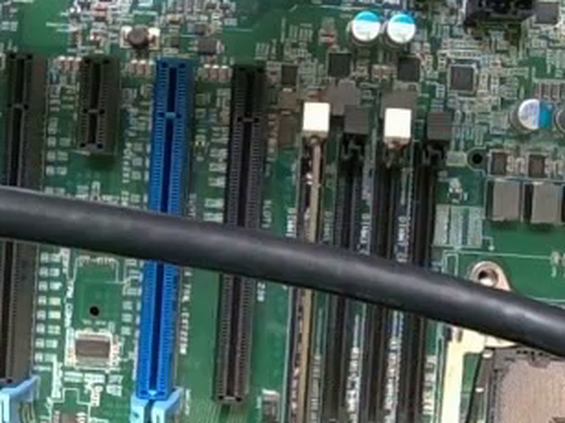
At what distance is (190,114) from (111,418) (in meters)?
0.088

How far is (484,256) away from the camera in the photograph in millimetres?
201

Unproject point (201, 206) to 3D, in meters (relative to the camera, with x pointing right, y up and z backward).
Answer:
(-0.023, 0.001, -0.202)

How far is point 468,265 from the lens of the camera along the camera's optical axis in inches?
7.91

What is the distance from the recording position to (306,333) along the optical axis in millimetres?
200

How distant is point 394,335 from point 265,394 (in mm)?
39

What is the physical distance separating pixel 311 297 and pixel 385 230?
27 mm

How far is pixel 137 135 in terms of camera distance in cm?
20.1

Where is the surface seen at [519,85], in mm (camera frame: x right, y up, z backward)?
(65, 35, -198)

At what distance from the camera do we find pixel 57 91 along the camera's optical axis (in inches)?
7.89

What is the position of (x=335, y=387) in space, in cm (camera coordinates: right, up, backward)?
(1.5, -4.8, -20.1)

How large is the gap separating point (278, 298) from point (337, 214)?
0.094 feet

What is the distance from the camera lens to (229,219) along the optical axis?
19.3 centimetres

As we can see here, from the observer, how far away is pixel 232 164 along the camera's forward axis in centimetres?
19.3

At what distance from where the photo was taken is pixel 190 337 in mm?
203

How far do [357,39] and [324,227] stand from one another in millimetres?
51

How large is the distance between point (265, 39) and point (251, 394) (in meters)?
0.099

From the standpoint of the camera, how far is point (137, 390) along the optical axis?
0.195m
